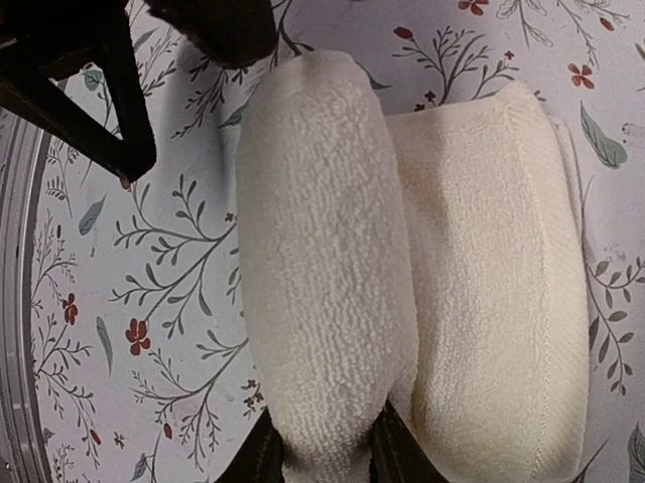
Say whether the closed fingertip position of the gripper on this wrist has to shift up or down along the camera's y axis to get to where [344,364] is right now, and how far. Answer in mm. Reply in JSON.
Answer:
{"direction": "up", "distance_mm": 26}

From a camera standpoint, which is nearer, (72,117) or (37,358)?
(72,117)

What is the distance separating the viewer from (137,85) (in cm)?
11.3

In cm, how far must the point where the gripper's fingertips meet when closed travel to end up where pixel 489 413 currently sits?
5.3

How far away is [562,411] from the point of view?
86 millimetres

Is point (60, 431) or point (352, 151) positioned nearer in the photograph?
point (352, 151)

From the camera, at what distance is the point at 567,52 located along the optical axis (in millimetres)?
101

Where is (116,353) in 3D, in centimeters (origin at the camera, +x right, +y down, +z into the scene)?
(-10.7, 5.9, 14.8)

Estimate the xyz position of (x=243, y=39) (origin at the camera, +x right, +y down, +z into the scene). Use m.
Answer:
(-0.017, -0.042, 0.062)

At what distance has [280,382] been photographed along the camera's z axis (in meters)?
0.070

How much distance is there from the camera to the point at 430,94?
0.381 ft

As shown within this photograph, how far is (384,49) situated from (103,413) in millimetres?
232

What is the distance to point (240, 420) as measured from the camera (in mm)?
126

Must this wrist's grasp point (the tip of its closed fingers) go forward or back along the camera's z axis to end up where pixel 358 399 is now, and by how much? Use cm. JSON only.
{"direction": "back", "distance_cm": 2.4}

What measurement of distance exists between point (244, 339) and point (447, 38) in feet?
0.476

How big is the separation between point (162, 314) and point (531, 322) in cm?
14.6

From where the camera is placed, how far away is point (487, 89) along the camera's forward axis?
0.110m

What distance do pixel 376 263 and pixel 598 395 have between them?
10.5 cm

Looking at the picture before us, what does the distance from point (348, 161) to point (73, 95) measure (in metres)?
0.228

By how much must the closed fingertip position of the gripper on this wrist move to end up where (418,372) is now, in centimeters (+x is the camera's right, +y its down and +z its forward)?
(2.8, -1.1, 0.6)

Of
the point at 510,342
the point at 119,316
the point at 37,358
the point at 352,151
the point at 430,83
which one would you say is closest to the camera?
the point at 352,151

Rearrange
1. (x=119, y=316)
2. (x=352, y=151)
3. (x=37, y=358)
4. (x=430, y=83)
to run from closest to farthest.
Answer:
(x=352, y=151)
(x=430, y=83)
(x=119, y=316)
(x=37, y=358)

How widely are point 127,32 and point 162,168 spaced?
0.066 m

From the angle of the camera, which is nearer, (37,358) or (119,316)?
(119,316)

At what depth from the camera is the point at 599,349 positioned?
0.091 meters

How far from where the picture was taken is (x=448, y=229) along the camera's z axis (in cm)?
10.4

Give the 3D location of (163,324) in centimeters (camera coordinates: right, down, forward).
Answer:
(-7.2, 3.8, 14.0)
